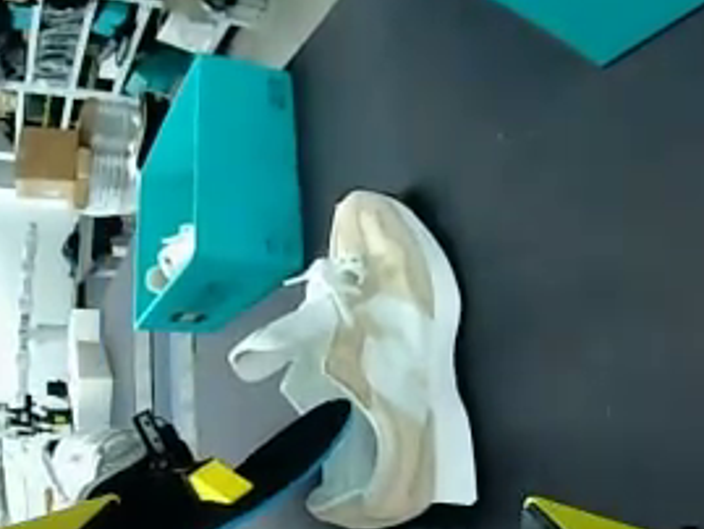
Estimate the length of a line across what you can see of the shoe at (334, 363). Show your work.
Actual span ~ 16.2 cm
Edges: (237, 372), (451, 353)
Span in the image = sqrt((451 - 237)**2 + (372 - 353)**2) = 215 px
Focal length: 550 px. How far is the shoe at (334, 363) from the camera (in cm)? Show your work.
Distance from the camera = focal length * actual span / span in the image = 550 * 16.2 / 215 = 41.4 cm
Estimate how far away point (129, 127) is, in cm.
292.2
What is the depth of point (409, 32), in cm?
49.9
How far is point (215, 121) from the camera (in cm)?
65.1
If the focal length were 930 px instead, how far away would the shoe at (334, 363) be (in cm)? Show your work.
Distance from the camera = focal length * actual span / span in the image = 930 * 16.2 / 215 = 70.1 cm
